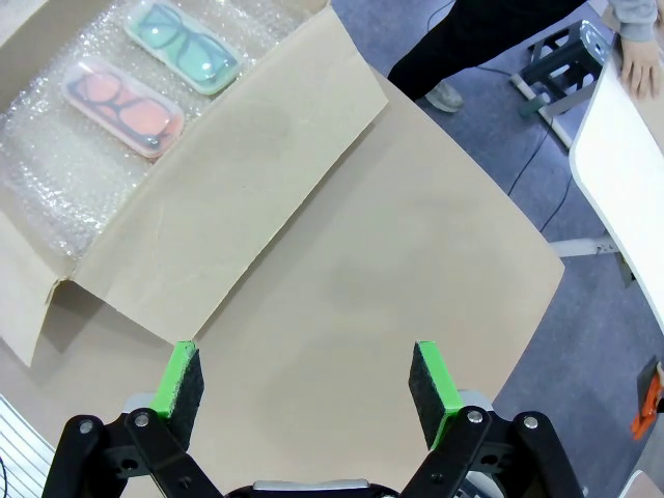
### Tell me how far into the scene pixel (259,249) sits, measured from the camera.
0.350m.

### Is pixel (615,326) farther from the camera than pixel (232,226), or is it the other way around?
Pixel (615,326).

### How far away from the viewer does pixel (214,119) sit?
0.284m.

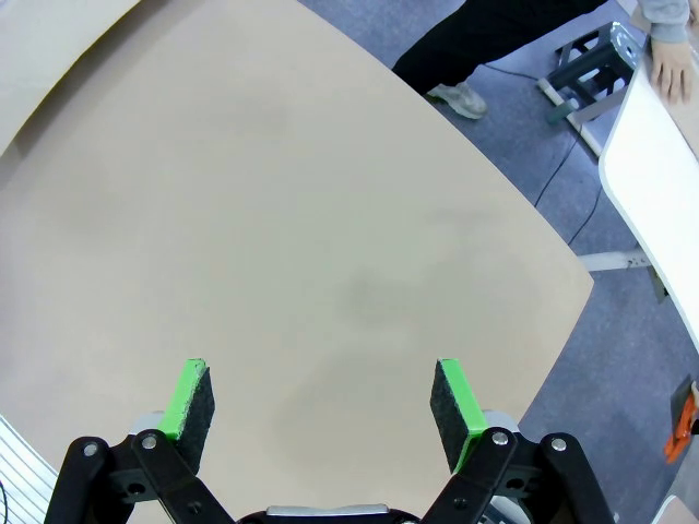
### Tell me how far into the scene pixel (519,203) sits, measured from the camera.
0.461m.

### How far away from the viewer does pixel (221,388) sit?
0.360m.

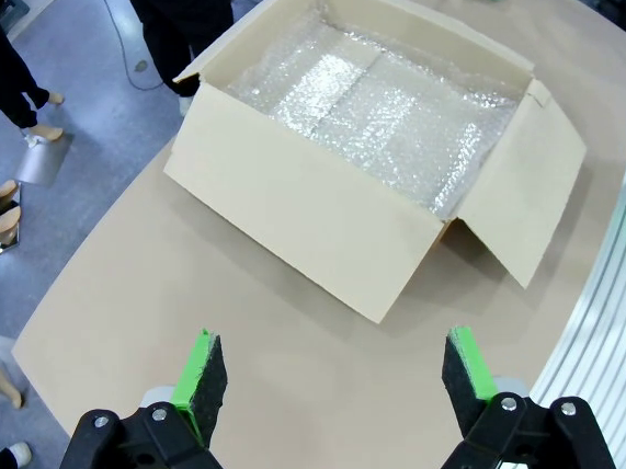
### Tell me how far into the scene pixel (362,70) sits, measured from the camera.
0.560m.

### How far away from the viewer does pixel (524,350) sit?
0.421m.

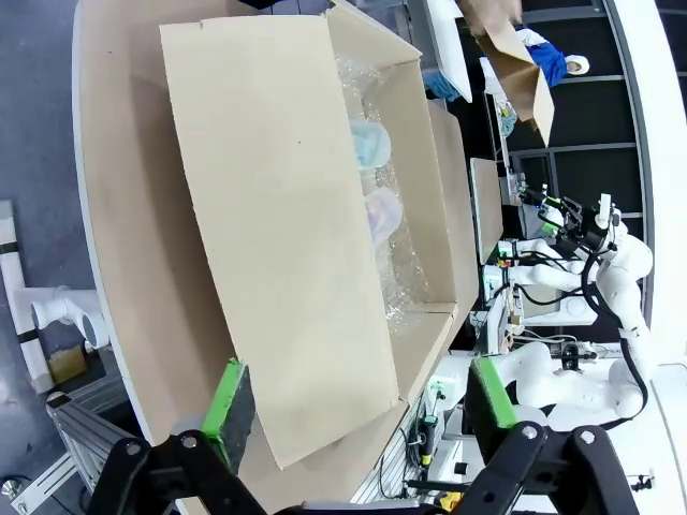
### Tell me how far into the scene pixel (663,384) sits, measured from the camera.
3.340m.

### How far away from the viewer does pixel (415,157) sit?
0.522m.

